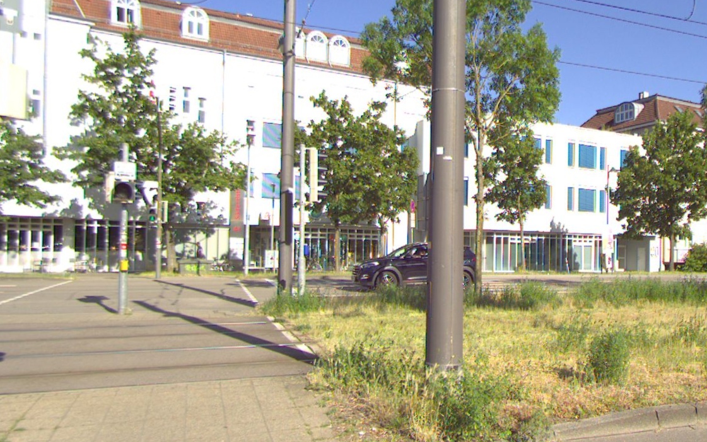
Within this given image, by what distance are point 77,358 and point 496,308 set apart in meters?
8.10

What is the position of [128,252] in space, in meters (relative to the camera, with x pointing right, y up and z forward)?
(-13.29, -1.90, 40.41)

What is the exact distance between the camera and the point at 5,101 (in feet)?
16.4

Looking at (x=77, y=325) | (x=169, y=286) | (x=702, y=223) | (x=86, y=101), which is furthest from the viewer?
(x=702, y=223)

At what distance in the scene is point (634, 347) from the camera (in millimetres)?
7303

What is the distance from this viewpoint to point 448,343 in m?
5.20

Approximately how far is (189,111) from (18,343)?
34097 millimetres

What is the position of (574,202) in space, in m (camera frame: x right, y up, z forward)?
(17.11, 1.46, 46.21)

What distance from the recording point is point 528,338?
313 inches

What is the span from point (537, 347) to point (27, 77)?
121 ft

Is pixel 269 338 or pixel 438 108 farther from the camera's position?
pixel 269 338

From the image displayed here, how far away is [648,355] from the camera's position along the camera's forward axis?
6699 millimetres

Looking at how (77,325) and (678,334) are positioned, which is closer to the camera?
(678,334)

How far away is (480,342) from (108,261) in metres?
35.4

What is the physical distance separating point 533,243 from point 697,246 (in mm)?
18063

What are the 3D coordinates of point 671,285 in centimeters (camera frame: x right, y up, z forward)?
(846, -163, 1538)

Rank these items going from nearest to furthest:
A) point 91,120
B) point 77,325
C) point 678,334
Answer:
point 678,334
point 77,325
point 91,120

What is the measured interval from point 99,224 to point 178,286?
2540cm

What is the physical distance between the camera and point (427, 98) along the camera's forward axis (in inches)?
210

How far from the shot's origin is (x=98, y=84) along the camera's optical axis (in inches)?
1576

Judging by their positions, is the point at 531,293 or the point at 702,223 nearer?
the point at 531,293

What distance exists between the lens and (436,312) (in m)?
5.26

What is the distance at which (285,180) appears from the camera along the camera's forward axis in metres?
14.8
